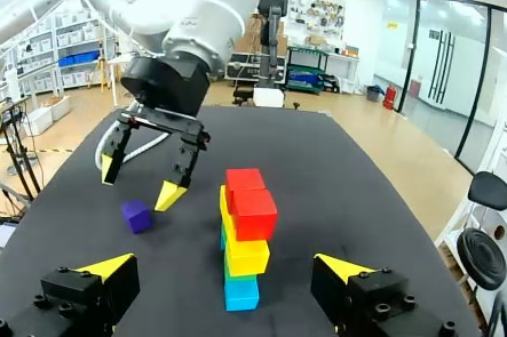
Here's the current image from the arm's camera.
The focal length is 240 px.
As the camera sees it, on which side, left or right, is the purple cube at (136,215) free to be touched without a sideways swipe also catching the red cube at (255,213)?
Answer: left
For a time-of-flight sensor at the lens, would the red cube at (255,213) or the purple cube at (136,215) return its echo earlier? Answer the red cube at (255,213) or the purple cube at (136,215).
Answer: the red cube
Is it correct to say that the red cube at (255,213) sits farther from the camera than the purple cube at (136,215)?
Answer: no
Should the operator aim the camera further right or left to frame the purple cube at (136,215) in the middle?
Answer: left
